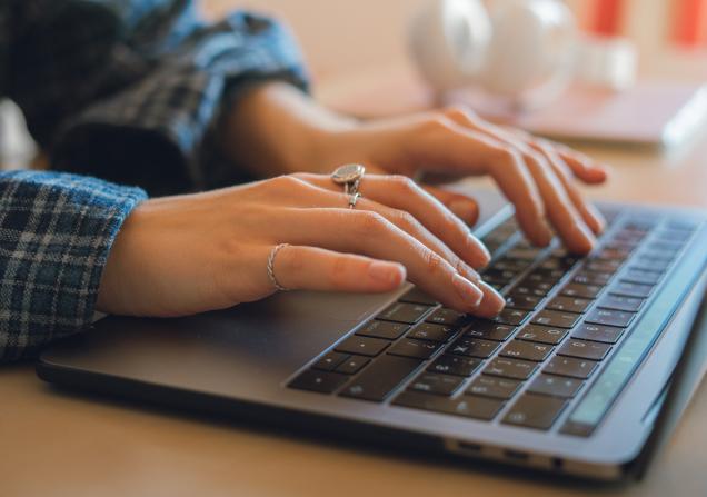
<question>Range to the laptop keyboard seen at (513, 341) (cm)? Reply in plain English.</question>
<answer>The z-distance from the camera to the laptop keyboard seen at (513, 341) is 53.8 centimetres.</answer>
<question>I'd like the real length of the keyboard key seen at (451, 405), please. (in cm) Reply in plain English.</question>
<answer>Judging from the image, the keyboard key seen at (451, 405) is about 3.7 centimetres long.</answer>
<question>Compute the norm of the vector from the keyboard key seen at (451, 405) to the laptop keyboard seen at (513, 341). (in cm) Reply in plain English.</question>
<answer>As the crow flies, the keyboard key seen at (451, 405) to the laptop keyboard seen at (513, 341) is 6.1 centimetres.</answer>
